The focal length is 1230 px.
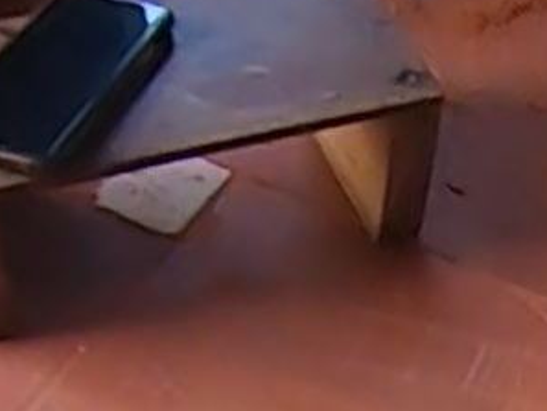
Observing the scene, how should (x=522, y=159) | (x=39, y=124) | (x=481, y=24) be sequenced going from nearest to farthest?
(x=39, y=124) → (x=522, y=159) → (x=481, y=24)

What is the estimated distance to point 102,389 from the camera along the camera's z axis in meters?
0.683

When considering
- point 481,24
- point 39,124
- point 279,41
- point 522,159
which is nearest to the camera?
point 39,124

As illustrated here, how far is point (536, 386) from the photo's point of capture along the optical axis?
0.702m

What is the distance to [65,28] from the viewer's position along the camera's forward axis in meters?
0.720

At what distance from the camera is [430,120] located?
72.6cm

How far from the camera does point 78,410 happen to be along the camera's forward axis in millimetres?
674

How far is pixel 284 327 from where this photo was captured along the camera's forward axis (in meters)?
0.720

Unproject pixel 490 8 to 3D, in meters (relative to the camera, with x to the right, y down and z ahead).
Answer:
(0.167, -0.151, 0.975)

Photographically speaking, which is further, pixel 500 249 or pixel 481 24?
pixel 481 24

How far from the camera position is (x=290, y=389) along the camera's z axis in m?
0.684

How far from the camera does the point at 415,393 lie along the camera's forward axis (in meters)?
0.686

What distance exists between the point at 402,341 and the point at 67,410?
19.7cm

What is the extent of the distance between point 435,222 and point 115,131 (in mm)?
222

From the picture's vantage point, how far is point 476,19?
966 millimetres

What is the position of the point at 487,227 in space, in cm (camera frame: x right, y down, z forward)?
(13.5, 1.4, 79.1)

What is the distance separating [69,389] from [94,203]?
149 mm

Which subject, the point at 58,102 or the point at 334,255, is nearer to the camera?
the point at 58,102

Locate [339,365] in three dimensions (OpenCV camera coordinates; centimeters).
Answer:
(3.8, 9.1, 69.6)

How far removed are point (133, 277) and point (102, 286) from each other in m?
0.022

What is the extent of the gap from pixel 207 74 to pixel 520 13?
33.7cm

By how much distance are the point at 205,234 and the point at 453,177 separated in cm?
17.0
